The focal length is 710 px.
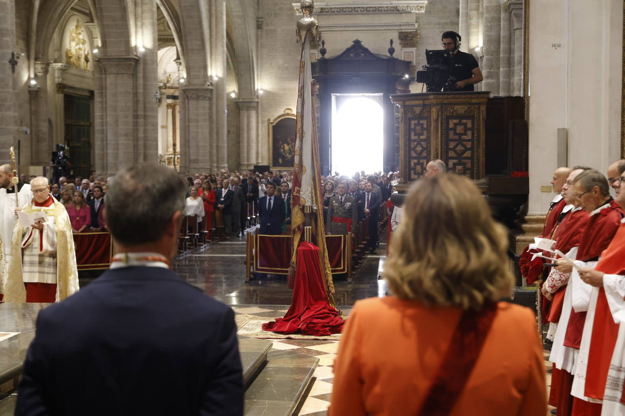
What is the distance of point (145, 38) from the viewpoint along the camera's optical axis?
59.0 feet

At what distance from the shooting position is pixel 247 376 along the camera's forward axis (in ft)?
16.1

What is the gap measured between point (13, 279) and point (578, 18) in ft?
20.4

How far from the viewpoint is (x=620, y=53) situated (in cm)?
678

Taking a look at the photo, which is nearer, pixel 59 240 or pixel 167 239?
pixel 167 239

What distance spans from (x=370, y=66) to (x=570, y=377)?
23.2 meters

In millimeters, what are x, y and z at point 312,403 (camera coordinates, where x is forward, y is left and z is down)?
(5281, 2, 1462)

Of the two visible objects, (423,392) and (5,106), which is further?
(5,106)

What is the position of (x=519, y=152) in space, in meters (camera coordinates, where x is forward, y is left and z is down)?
(7.84, -2.29, -0.62)

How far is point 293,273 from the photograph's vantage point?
26.1 feet

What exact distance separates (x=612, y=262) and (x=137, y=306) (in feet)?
8.54

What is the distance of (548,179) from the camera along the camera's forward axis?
24.3 feet

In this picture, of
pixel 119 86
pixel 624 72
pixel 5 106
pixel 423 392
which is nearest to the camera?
pixel 423 392

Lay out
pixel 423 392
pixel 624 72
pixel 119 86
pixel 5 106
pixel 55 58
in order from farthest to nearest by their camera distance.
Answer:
pixel 55 58 → pixel 119 86 → pixel 5 106 → pixel 624 72 → pixel 423 392

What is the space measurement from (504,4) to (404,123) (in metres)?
5.91

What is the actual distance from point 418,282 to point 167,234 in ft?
2.17

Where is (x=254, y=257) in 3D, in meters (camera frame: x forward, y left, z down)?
(11.53, 0.94, 0.81)

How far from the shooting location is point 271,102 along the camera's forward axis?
31766mm

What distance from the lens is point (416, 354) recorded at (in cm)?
160

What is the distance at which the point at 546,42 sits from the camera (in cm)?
726

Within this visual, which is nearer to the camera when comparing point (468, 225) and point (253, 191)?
point (468, 225)

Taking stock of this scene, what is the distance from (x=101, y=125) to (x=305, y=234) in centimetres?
1172

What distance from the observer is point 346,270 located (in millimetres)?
11297
